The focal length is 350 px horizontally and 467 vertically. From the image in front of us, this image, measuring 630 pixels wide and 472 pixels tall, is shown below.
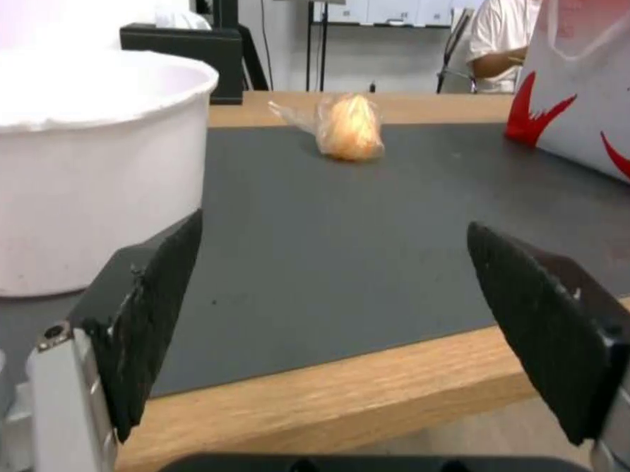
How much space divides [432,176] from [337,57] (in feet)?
9.034

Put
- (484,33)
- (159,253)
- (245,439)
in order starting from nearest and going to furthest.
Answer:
(159,253), (245,439), (484,33)

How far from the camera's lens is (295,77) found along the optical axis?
2924 millimetres

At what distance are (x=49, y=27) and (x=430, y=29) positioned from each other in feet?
10.031

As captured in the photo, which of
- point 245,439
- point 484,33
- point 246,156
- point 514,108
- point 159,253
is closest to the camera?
point 159,253

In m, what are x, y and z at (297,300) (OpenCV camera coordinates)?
(-0.013, 0.033, 0.236)

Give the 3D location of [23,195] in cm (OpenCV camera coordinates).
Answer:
(-16.7, -1.7, 18.9)

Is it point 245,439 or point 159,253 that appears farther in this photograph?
point 245,439

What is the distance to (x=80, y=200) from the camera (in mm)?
201

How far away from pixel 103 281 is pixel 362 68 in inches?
126.44

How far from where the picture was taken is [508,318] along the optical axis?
0.346 feet

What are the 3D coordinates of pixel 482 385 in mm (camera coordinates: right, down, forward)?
(97, 65, 202)

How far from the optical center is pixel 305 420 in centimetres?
17.2

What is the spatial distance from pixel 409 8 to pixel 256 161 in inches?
115.90

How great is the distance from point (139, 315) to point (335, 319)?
15.3 centimetres

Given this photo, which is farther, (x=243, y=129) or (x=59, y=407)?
(x=243, y=129)

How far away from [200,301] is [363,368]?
11.1 cm

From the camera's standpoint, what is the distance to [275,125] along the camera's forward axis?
0.555 meters

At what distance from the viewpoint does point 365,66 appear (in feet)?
10.028

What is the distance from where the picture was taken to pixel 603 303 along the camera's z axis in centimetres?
8.2

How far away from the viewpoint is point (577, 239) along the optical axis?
33.5cm

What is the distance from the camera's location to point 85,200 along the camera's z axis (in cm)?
20.3

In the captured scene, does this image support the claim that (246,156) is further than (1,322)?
Yes
